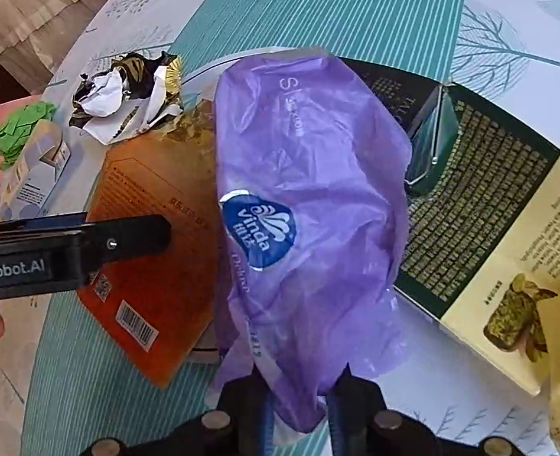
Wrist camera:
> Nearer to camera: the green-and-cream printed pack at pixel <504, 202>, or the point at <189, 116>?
The green-and-cream printed pack at pixel <504, 202>
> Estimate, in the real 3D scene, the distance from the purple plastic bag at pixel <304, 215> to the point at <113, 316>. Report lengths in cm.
About 14 cm
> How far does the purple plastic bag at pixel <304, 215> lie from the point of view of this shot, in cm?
About 10 cm
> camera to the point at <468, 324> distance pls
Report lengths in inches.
About 4 in
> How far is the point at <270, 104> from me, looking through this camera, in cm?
About 11 cm
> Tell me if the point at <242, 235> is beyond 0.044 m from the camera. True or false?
True
